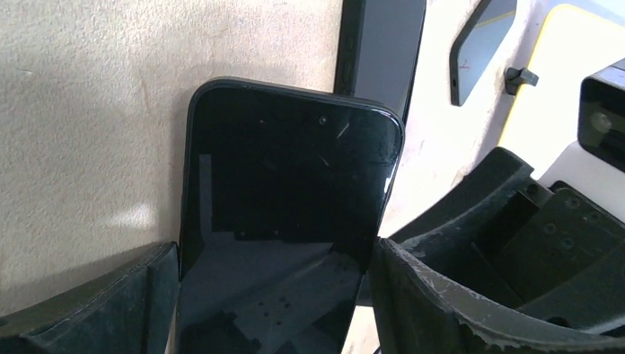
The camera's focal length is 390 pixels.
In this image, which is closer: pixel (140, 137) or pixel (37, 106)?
The closer one is pixel (37, 106).
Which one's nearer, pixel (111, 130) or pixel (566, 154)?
Pixel (111, 130) is closer.
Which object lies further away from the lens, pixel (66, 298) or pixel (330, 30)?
My answer is pixel (330, 30).
